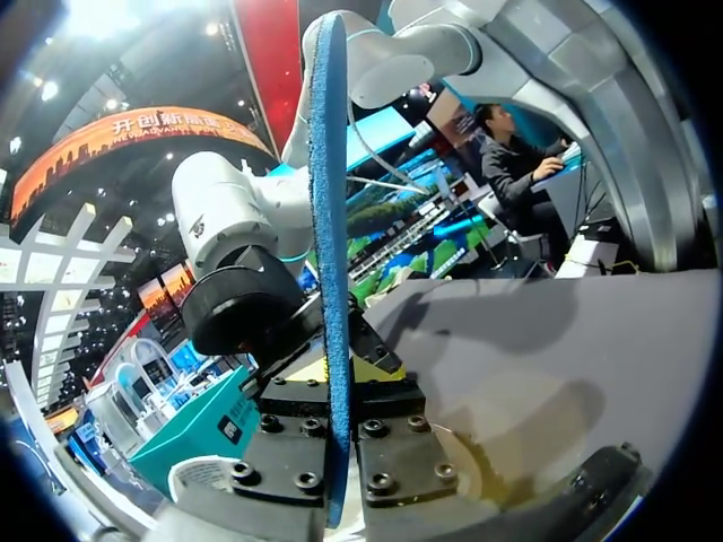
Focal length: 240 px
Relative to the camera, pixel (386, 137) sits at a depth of 7.5 ft.
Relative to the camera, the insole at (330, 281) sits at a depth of 0.2 ft.
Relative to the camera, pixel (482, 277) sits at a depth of 7.1 ft.
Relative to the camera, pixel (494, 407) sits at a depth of 0.6 ft.
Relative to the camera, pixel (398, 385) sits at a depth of 0.3 ft.
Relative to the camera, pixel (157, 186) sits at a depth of 11.3 ft.
